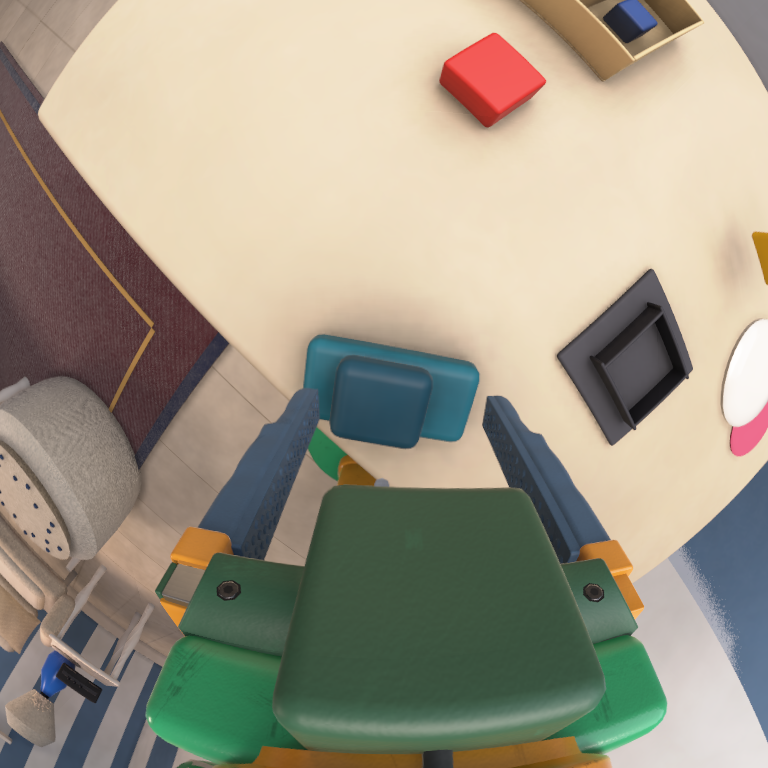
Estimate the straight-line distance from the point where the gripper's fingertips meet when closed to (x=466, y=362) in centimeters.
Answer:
7.0

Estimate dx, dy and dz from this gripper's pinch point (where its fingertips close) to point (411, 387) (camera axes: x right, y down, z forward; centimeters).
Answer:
(0.6, -1.0, 2.0)

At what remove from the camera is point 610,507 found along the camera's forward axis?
0.910 feet

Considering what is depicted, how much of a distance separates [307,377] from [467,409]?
102 millimetres

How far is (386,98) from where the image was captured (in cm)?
16.6

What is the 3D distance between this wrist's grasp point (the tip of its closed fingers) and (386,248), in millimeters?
101

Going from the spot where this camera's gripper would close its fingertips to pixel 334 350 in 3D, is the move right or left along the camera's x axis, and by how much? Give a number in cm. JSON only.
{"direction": "left", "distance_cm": 3.8}

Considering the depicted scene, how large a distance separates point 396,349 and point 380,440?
0.056 meters

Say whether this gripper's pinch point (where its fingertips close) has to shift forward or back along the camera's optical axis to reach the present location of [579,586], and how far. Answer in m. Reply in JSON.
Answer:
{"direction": "back", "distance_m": 0.117}

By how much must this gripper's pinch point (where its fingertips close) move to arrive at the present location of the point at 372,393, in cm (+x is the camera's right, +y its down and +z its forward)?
(-1.5, -0.6, 2.2)

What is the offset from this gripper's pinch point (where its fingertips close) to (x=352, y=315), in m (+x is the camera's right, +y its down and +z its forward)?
(-0.029, -0.055, 0.052)

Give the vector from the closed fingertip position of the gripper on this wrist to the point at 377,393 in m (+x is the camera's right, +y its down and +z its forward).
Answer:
(-0.012, -0.006, 0.021)

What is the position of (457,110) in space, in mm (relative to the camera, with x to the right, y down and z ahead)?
(46, -170, 167)

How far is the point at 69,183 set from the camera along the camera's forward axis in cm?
79.4

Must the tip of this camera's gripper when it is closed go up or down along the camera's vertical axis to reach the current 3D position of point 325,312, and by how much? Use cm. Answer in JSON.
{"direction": "up", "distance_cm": 5.8}

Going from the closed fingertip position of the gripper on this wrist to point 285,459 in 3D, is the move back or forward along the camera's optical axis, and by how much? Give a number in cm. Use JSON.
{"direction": "back", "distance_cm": 5.5}

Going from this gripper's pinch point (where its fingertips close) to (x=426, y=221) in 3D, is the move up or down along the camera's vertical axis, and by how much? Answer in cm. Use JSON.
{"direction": "up", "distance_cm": 11.1}

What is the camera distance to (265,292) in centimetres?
21.6

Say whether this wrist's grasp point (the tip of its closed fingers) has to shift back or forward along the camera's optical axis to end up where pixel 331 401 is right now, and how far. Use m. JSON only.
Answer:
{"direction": "forward", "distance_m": 0.049}

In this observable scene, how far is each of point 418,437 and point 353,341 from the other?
0.230ft
